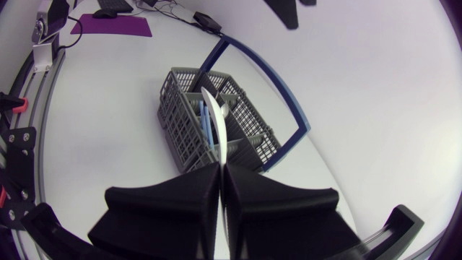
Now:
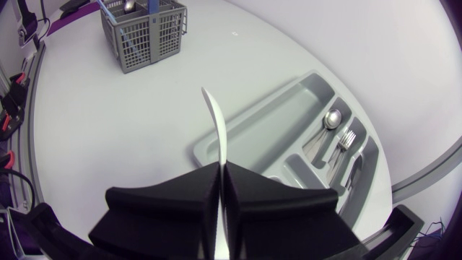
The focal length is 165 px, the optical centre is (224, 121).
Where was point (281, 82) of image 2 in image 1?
hidden
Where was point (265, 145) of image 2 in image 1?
out of view
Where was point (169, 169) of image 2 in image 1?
out of view
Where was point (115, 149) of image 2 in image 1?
out of view
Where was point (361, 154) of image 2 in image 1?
out of view
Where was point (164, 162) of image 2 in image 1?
out of view
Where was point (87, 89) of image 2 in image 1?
hidden
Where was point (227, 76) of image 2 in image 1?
hidden
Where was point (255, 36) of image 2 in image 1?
[298, 154]
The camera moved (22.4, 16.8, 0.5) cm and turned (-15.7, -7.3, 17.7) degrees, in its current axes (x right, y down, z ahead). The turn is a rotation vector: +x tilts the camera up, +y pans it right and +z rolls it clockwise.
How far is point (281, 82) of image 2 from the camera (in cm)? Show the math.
Match in image 1: hidden, so can't triangulate
Depth by eye: about 38.1 cm
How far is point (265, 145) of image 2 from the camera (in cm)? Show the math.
Match in image 1: out of view, so can't triangulate
Depth by eye: about 27.1 cm
